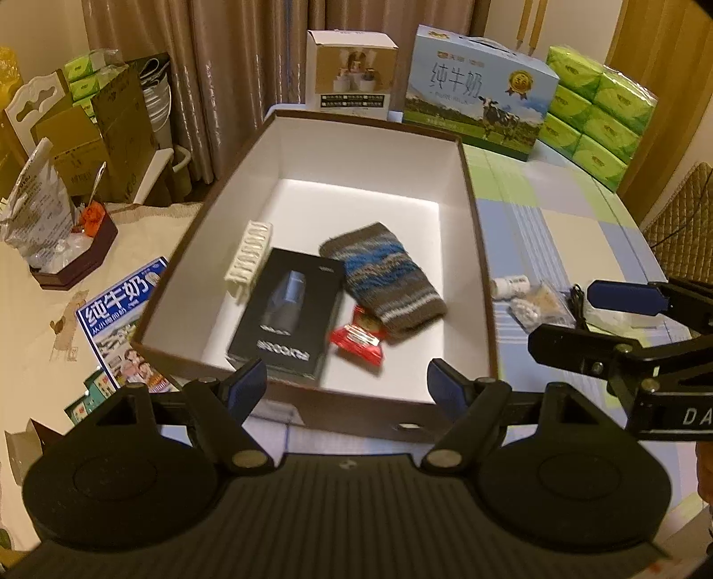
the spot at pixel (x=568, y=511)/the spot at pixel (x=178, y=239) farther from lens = the spot at pixel (x=178, y=239)
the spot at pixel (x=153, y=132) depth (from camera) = 106.7 centimetres
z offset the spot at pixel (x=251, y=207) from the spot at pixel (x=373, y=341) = 8.5 centimetres
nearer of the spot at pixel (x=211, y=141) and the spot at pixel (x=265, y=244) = the spot at pixel (x=265, y=244)
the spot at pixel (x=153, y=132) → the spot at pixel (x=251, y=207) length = 109.0 centimetres
